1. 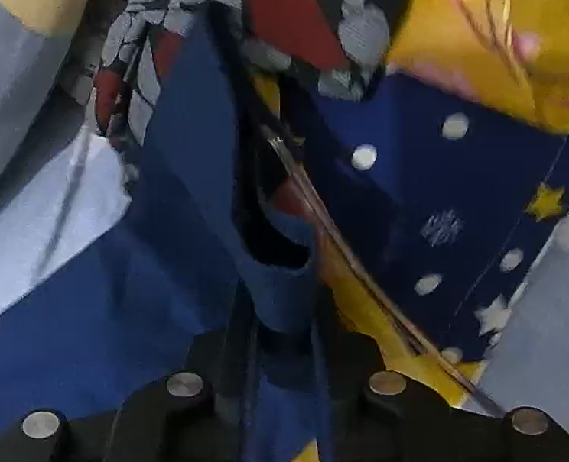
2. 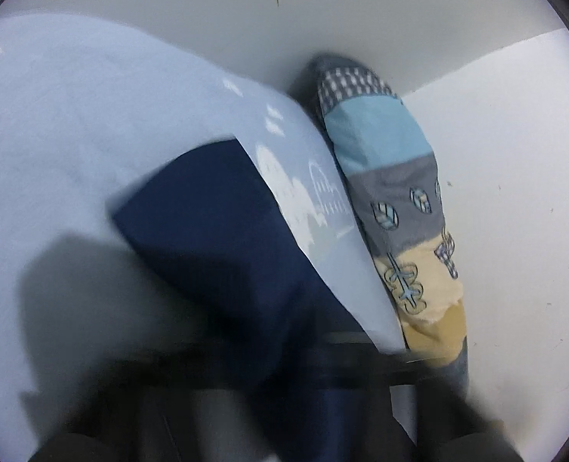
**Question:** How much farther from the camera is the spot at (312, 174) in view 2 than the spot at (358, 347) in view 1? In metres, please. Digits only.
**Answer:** 0.155

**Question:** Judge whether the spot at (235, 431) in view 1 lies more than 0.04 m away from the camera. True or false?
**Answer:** true

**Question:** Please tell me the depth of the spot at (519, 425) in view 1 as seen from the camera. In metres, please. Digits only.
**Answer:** 0.068

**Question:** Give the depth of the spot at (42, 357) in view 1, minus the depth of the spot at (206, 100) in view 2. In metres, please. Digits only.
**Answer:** 0.114

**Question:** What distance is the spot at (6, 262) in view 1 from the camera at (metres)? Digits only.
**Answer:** 0.294

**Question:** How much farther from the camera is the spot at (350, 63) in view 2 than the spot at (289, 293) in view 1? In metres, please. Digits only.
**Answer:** 0.222

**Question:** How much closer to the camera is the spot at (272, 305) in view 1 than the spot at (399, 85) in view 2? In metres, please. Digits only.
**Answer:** 0.466

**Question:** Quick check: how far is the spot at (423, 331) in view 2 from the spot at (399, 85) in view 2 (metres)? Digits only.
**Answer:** 0.679

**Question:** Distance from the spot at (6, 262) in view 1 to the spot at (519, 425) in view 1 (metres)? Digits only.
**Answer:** 0.328

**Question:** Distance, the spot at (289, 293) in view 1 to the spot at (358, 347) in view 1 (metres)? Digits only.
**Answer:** 0.020

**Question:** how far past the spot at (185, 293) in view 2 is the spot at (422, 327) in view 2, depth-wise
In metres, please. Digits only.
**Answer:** 0.274

